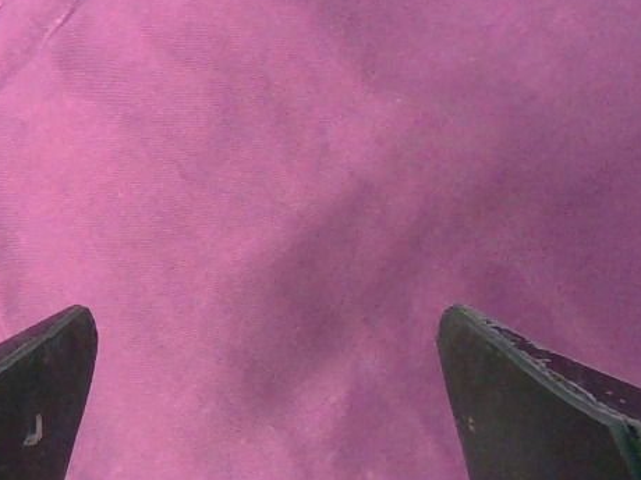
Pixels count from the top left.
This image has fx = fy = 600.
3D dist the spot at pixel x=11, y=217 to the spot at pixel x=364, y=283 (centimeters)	15.5
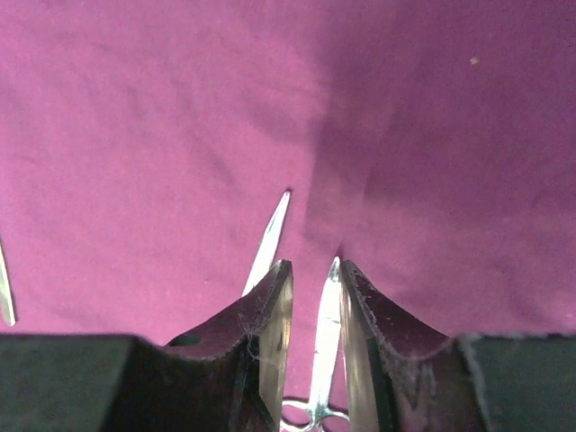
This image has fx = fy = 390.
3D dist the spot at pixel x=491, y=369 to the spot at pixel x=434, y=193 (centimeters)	12.6
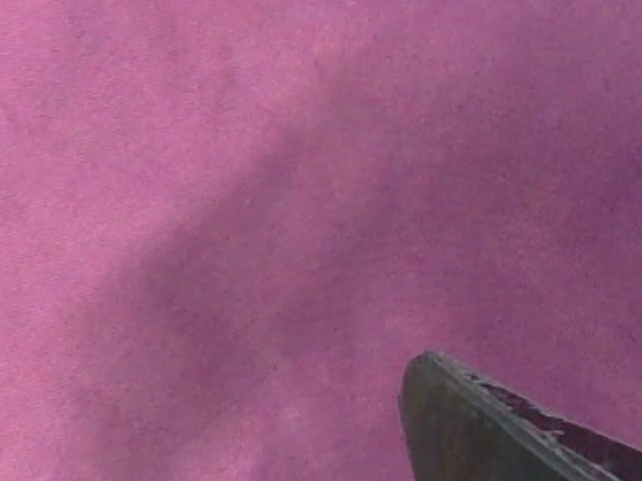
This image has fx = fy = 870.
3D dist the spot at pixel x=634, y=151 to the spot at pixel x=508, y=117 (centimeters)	2.7
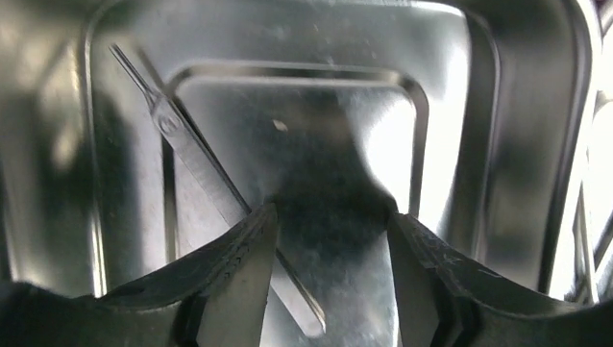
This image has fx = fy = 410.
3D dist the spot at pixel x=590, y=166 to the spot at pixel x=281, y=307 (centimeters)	13.4
